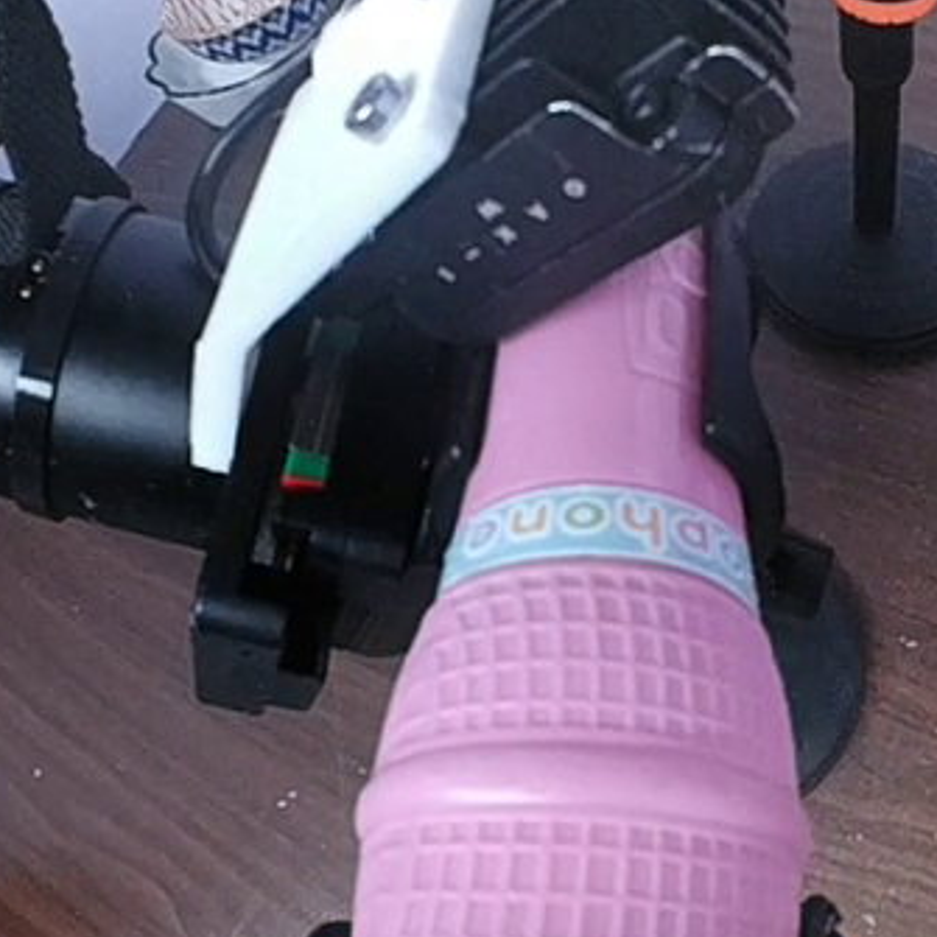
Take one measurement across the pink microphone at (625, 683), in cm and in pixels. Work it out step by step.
True size: about 3.7 cm
Endpoints: (398, 683), (778, 683)
Size in the image = 778 - 398 = 380 px
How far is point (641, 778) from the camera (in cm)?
7.6
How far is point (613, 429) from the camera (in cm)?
10.0
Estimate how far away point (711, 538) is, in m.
0.095
